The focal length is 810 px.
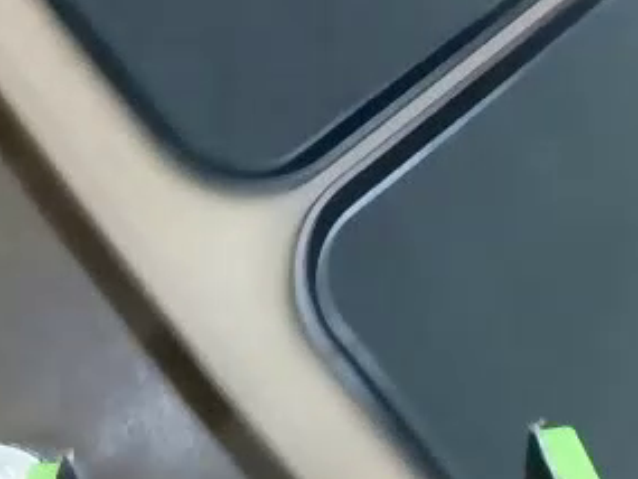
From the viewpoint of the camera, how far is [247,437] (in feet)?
1.24

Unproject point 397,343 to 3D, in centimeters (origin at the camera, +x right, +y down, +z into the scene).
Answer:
(3.9, 5.2, 39.9)

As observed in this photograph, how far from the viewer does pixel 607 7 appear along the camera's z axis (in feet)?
1.50

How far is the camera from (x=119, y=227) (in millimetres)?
388

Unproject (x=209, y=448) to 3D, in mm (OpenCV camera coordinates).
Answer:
(-51, 99, 373)

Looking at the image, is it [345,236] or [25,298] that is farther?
[345,236]

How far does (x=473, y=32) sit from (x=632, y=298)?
0.17 m

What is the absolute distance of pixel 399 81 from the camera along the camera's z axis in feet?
1.39

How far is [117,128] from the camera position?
397 millimetres

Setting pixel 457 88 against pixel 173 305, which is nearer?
pixel 173 305

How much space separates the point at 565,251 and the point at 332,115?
0.474 ft

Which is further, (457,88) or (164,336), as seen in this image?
(457,88)

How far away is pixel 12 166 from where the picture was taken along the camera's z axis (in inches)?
15.03

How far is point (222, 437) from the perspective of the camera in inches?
14.75

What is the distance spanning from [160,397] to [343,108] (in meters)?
0.17

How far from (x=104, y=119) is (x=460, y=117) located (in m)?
0.19

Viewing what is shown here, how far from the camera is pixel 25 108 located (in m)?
0.39

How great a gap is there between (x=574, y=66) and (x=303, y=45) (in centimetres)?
15.7

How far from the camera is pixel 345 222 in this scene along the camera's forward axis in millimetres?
406

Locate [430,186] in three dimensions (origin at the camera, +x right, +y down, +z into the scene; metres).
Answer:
(0.058, -0.027, 0.417)

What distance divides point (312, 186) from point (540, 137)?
13.1 cm
